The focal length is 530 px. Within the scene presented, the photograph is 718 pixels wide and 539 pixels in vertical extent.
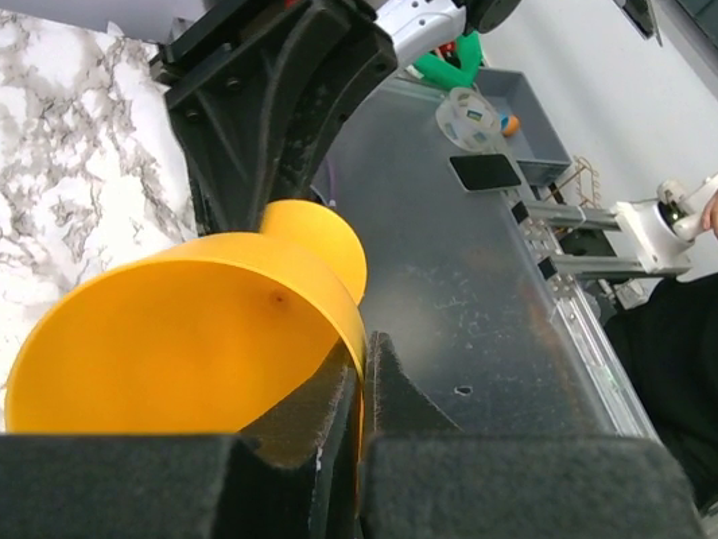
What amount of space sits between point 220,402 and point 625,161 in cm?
248.9

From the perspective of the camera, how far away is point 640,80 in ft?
7.229

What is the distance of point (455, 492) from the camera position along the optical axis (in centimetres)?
3.1

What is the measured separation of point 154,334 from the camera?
16.0 cm

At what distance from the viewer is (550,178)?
2.471 meters

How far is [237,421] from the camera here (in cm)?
17.4

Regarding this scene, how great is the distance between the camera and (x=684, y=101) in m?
2.064

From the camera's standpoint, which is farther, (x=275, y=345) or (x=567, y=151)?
(x=567, y=151)

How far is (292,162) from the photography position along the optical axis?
0.895ft

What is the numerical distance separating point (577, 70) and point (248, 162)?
259.5 cm

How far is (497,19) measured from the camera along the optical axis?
53.5 centimetres

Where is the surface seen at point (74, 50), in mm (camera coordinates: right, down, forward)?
(-328, -253, 630)

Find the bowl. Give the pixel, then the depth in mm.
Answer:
(185, 338), 168 mm

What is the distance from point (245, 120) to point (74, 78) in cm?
47.0

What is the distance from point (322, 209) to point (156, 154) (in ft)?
1.334

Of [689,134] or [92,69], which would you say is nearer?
[92,69]

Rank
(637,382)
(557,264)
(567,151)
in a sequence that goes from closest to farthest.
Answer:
(557,264) → (637,382) → (567,151)

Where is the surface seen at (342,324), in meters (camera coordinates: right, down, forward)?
(-0.004, 0.013, 0.130)
